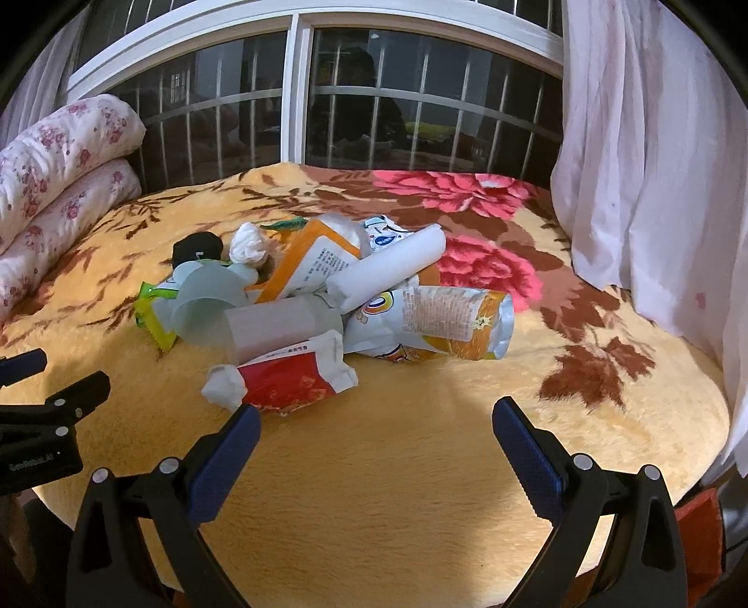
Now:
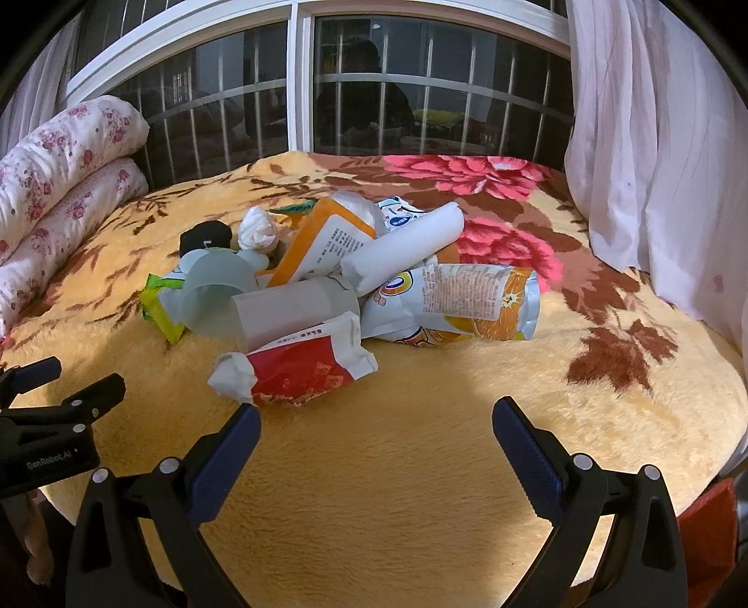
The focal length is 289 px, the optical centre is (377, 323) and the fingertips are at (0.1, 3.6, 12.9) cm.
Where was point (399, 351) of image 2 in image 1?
[379, 366]
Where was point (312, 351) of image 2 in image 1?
[298, 366]
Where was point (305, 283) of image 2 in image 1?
[293, 300]
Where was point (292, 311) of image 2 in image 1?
[280, 326]
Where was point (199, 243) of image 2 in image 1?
[191, 254]
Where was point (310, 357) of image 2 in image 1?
[296, 370]
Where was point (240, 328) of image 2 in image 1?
[231, 340]
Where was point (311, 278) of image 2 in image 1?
[298, 295]
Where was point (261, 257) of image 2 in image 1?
[251, 271]
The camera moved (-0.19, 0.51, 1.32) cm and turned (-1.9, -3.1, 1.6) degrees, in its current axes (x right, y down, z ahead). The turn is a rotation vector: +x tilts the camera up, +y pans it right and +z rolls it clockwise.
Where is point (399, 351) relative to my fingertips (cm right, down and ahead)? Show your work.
Same point in image 1: (379, 366)
Lens distortion: small
Without the rotation = (379, 366) rotated by (1.9, 3.1, -1.6) degrees = (396, 356)
Parallax in y = 356 - 351 = 5 px, too small to triangulate
Estimated depth ≈ 19.6 cm
Right of the camera = (x - centre x) × depth / focal length = (399 - 377) × 19.6 / 289 = 1.5 cm
Down from the camera = (y - centre y) × depth / focal length = (351 - 323) × 19.6 / 289 = 1.9 cm
Offset = (right, down, depth) - fingertips = (1.5, 1.9, 19.6) - (0.1, 3.6, 12.9) = (1.4, -1.7, 6.7) cm
Would the fingertips close on that exact spot? no
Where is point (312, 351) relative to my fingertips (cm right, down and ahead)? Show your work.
Same point in image 1: (298, 366)
Lens distortion: small
Without the rotation = (298, 366) rotated by (1.9, 3.1, -1.6) degrees = (316, 358)
Parallax in y = 358 - 351 = 7 px, too small to triangulate
Estimated depth ≈ 14.2 cm
Right of the camera = (x - centre x) × depth / focal length = (312 - 377) × 14.2 / 289 = -3.2 cm
Down from the camera = (y - centre y) × depth / focal length = (351 - 323) × 14.2 / 289 = 1.4 cm
Offset = (right, down, depth) - fingertips = (-3.2, 1.4, 14.2) - (0.1, 3.6, 12.9) = (-3.3, -2.2, 1.3) cm
Would the fingertips close on that exact spot? no
